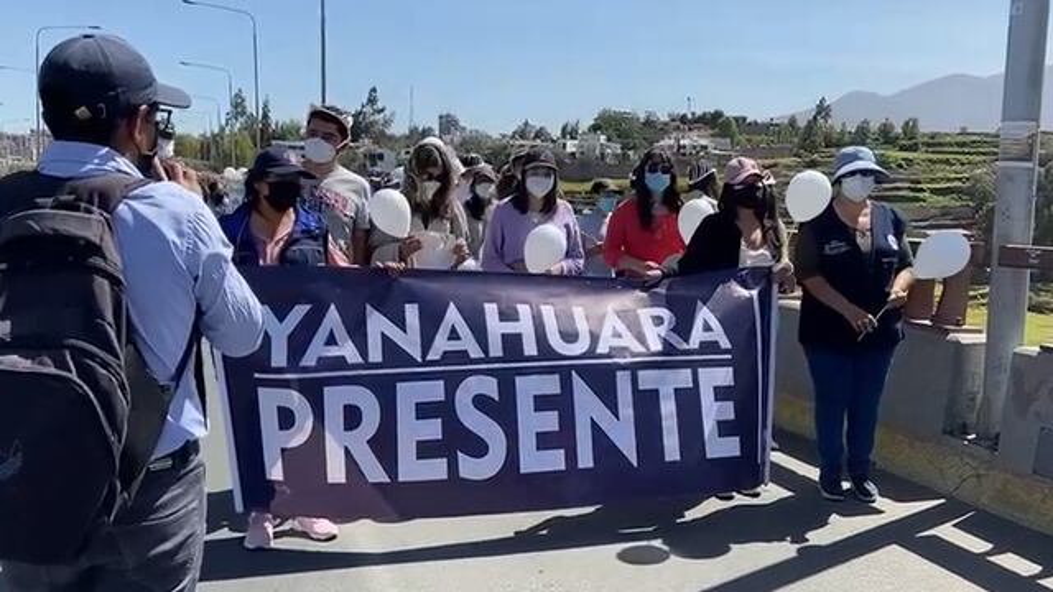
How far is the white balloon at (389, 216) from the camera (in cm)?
501.6
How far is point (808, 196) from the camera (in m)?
5.078
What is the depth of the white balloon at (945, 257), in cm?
507.8
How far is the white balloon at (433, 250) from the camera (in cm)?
552.0
